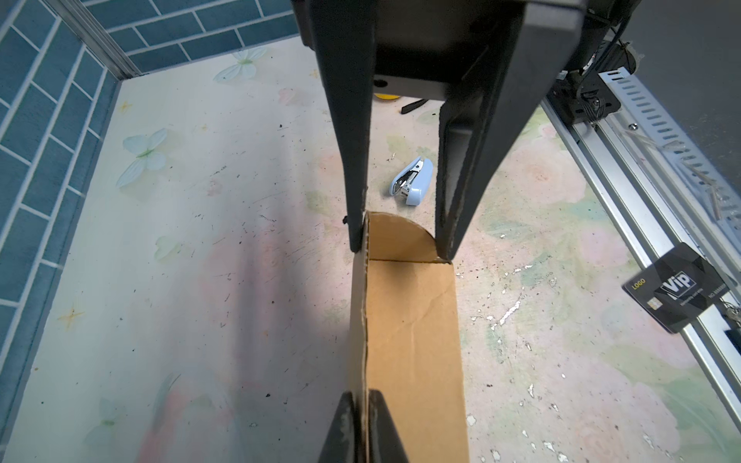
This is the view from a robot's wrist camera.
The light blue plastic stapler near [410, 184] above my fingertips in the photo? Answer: yes
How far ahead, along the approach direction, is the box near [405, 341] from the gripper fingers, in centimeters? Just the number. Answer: 3.1
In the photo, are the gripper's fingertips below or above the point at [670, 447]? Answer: above
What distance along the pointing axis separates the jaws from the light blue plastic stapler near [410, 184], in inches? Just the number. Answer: 10.0
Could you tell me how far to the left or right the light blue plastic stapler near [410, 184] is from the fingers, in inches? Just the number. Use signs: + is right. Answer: 2.5
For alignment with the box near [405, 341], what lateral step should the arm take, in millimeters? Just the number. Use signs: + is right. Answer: 22
